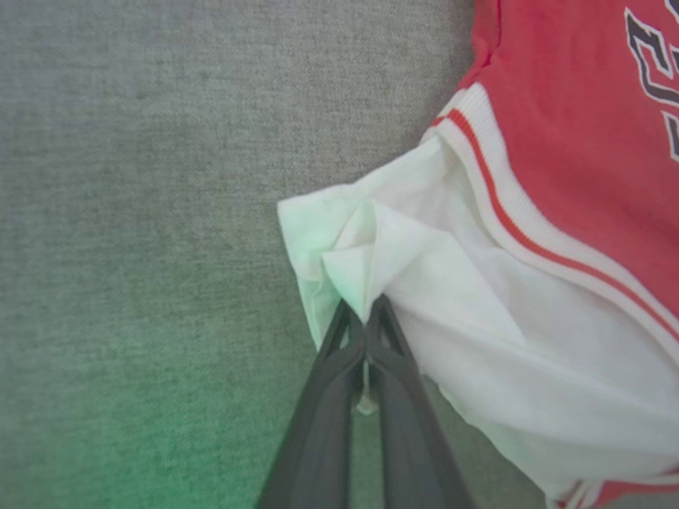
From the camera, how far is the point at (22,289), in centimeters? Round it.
Approximately 8 centimeters.

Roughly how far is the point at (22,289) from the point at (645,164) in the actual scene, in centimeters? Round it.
The distance is about 20 centimeters.

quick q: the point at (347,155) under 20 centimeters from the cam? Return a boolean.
True

